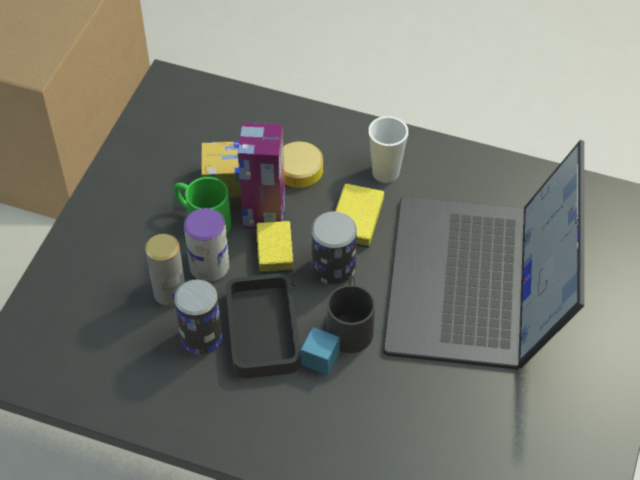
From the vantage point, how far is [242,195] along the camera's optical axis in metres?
2.088

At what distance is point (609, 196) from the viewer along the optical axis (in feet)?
7.229

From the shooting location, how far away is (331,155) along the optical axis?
7.421 feet

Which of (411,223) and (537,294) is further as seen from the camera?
(411,223)

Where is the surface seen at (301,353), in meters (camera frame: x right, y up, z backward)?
(-0.029, -0.178, -1.966)

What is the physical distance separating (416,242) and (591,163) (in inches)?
57.62

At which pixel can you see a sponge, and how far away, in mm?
(274, 247), 2099 mm

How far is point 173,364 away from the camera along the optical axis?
1996 millimetres

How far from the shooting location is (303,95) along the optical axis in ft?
11.842

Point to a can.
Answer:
(302, 164)

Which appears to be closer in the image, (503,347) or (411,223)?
(503,347)

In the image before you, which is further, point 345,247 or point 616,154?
point 616,154

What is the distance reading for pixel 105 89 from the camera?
3264 mm

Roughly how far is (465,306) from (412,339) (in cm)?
11.0

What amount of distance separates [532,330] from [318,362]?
13.35 inches

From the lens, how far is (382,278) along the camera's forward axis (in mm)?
2097

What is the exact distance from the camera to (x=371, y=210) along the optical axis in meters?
2.150

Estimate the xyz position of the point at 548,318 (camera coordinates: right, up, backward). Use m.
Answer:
(0.350, -0.120, -1.920)

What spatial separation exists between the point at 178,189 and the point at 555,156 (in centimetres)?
160.7
